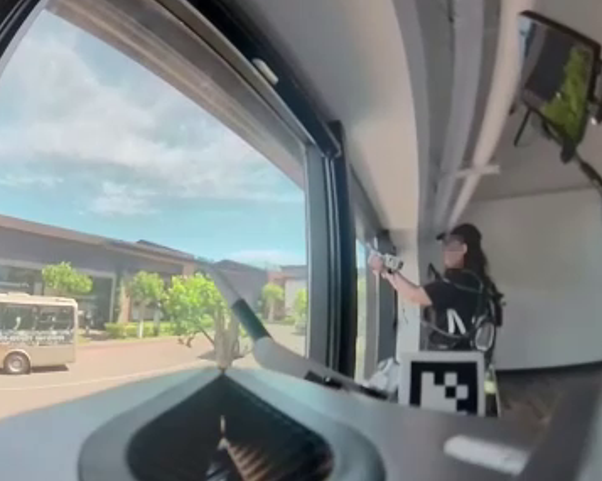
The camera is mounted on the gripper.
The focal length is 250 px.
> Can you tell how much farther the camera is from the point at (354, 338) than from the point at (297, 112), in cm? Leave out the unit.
10
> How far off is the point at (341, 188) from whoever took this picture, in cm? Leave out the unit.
76
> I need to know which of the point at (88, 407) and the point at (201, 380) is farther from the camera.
point at (201, 380)
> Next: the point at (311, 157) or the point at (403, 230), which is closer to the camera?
point at (311, 157)
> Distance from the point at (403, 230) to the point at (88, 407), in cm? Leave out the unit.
226
